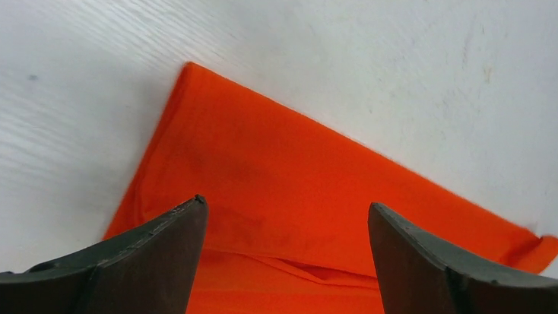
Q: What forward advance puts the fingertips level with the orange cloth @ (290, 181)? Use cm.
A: Around 7.5 cm forward.
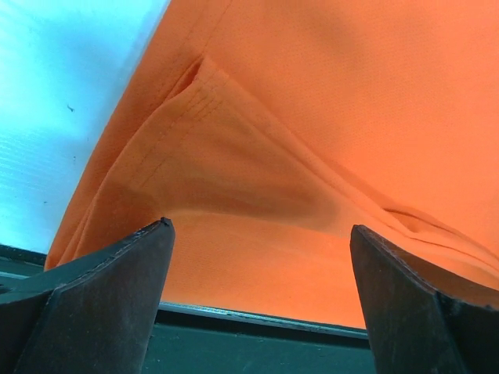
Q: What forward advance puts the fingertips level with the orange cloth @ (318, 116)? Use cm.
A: Around 4.7 cm forward.
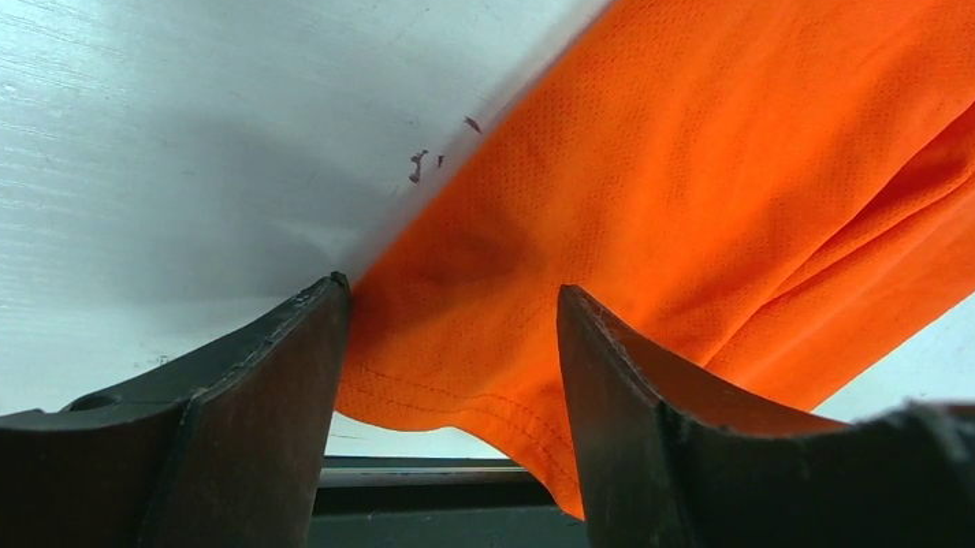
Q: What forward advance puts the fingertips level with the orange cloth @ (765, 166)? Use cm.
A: Around 4.4 cm forward.
